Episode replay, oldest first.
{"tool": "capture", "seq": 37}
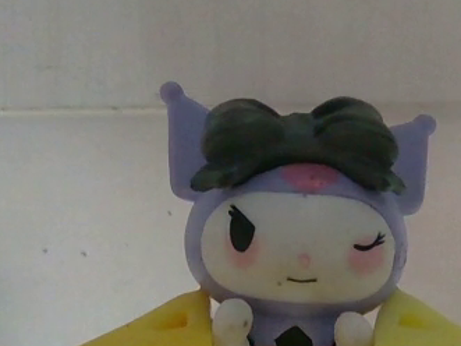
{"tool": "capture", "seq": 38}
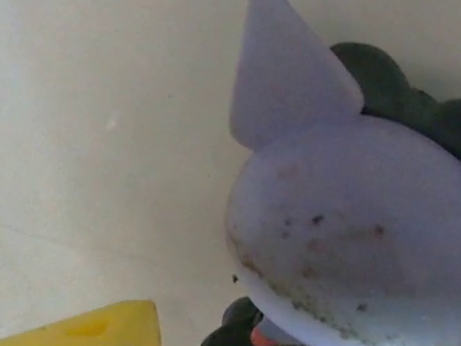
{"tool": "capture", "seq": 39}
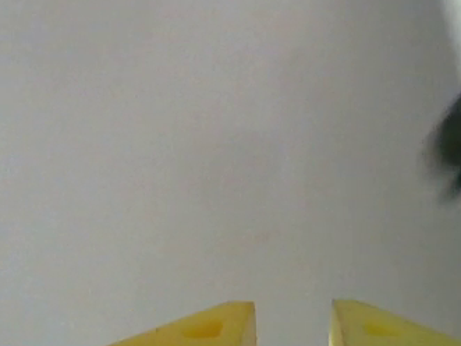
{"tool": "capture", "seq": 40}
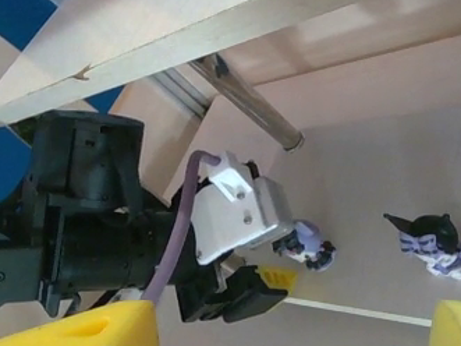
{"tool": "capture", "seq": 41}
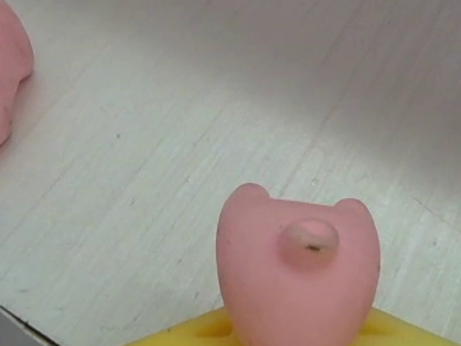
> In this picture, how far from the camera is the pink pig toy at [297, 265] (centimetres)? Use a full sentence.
The camera sees the pink pig toy at [297, 265] at a depth of 7 centimeters.
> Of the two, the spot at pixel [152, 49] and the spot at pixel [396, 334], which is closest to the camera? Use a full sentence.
Looking at the spot at pixel [152, 49] and the spot at pixel [396, 334], what sits nearer the lens is the spot at pixel [396, 334].
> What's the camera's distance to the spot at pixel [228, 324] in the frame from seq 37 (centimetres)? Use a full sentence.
The spot at pixel [228, 324] in the frame from seq 37 has a depth from the camera of 8 centimeters.
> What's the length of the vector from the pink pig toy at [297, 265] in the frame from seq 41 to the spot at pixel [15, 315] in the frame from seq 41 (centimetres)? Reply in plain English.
Straight-line distance, the pink pig toy at [297, 265] in the frame from seq 41 to the spot at pixel [15, 315] in the frame from seq 41: 7 centimeters.
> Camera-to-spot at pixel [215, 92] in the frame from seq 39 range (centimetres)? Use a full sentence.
Along the camera's viewing axis, the spot at pixel [215, 92] in the frame from seq 39 is 16 centimeters out.
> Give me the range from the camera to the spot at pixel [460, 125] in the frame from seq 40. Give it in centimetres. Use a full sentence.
From where the picture was taken, the spot at pixel [460, 125] in the frame from seq 40 is about 47 centimeters away.
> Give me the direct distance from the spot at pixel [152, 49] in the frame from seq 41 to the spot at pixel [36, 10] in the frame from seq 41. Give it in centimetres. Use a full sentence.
The segment joining the spot at pixel [152, 49] in the frame from seq 41 and the spot at pixel [36, 10] in the frame from seq 41 has a length of 4 centimeters.
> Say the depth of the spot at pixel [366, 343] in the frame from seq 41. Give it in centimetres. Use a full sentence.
Looking through the camera, the spot at pixel [366, 343] in the frame from seq 41 is about 7 centimeters away.
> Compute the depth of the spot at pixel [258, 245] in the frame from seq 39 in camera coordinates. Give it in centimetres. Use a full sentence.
In camera coordinates, the spot at pixel [258, 245] in the frame from seq 39 has a depth of 16 centimeters.
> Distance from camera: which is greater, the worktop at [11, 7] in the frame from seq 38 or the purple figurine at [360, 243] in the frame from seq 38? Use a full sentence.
Looking at the worktop at [11, 7] in the frame from seq 38 and the purple figurine at [360, 243] in the frame from seq 38, the one further back is the worktop.
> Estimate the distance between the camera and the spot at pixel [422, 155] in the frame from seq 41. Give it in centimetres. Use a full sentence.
Judging by eye, the spot at pixel [422, 155] in the frame from seq 41 is 12 centimeters from the camera.
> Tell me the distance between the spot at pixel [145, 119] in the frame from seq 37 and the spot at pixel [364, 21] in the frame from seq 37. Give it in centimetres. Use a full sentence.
Going straight from the spot at pixel [145, 119] in the frame from seq 37 to the spot at pixel [364, 21] in the frame from seq 37 covers 10 centimeters.
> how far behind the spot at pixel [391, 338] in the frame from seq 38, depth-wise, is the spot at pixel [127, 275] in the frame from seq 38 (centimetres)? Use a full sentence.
Behind the spot at pixel [391, 338] in the frame from seq 38, at a greater camera distance, sits the spot at pixel [127, 275] in the frame from seq 38, by 5 centimeters.
